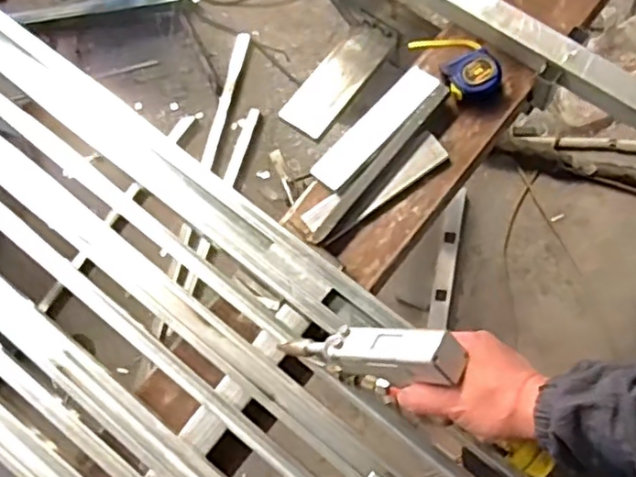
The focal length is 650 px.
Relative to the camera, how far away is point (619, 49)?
1.524 m

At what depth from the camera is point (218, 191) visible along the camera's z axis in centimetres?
74.5

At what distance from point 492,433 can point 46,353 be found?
501mm

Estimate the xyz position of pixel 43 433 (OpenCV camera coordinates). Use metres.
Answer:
(-0.291, 0.209, 0.738)

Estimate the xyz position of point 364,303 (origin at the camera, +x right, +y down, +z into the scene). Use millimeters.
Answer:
(50, 68, 682)

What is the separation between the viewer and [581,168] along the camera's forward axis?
4.739ft

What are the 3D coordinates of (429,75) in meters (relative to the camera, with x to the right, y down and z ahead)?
(0.146, -0.212, 0.839)

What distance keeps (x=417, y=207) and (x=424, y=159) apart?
63 mm

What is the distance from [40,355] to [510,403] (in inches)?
20.40

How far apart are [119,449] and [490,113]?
0.590 metres

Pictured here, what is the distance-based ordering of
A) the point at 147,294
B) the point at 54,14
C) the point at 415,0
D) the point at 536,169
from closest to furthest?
1. the point at 147,294
2. the point at 415,0
3. the point at 536,169
4. the point at 54,14

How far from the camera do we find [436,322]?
138.9cm

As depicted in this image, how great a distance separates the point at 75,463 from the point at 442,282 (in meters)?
0.882

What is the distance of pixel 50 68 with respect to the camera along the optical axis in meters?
0.823

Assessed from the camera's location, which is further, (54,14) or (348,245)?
(54,14)

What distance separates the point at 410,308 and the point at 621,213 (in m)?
0.528

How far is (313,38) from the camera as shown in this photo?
5.480 ft

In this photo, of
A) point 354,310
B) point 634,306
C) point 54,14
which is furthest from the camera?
point 54,14

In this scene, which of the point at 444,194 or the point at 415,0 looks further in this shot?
the point at 415,0

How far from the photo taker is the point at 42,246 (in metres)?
0.794

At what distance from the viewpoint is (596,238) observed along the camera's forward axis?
140.8 centimetres

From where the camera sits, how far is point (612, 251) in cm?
138.3

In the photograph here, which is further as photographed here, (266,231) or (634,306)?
(634,306)
